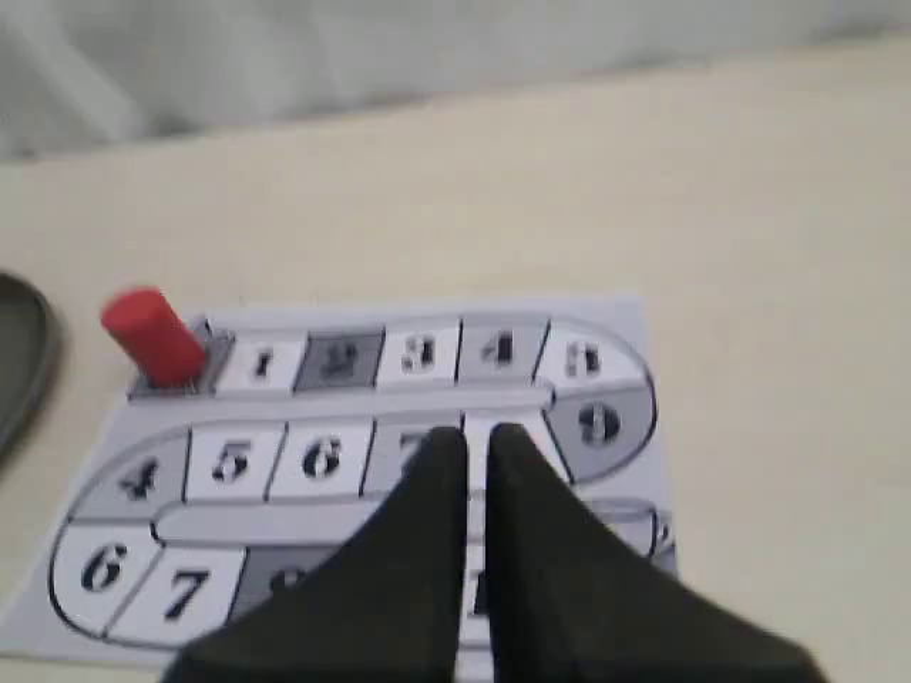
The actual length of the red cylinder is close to 2.4 in.
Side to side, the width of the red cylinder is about 1.2 in.
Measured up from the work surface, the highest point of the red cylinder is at 2.1 in.
